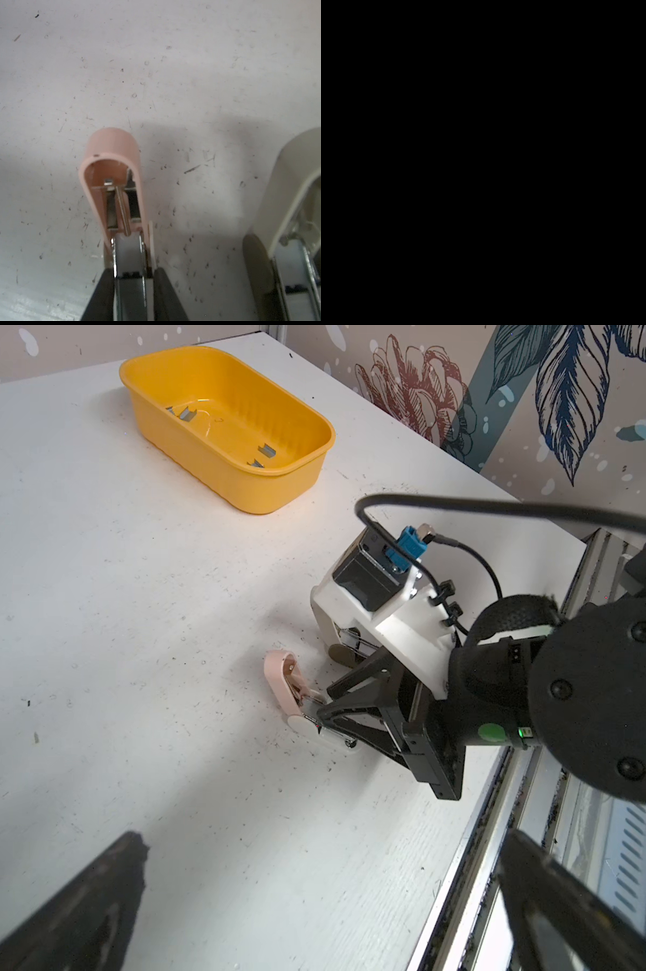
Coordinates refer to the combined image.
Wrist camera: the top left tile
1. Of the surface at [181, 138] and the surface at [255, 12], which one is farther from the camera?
The surface at [255, 12].
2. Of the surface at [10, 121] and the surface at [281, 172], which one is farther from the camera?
The surface at [10, 121].
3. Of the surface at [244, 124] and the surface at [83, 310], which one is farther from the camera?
The surface at [244, 124].
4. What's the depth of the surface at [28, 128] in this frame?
Approx. 14.6 cm.
